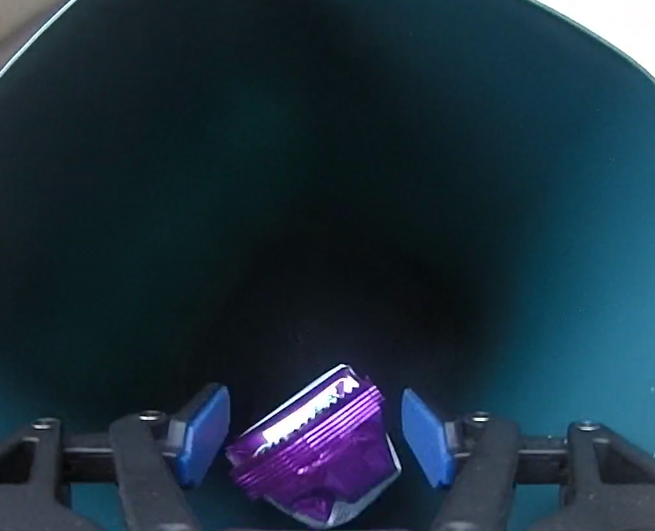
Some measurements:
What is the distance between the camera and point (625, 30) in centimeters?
Its depth is about 45.6 centimetres.
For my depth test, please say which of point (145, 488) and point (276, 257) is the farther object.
Point (276, 257) is the more distant one.
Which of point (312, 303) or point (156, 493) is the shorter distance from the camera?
Point (156, 493), I think.
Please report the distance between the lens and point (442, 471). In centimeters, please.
Estimated at 9.3 centimetres.
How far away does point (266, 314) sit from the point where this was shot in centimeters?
The depth is 36.3 centimetres.
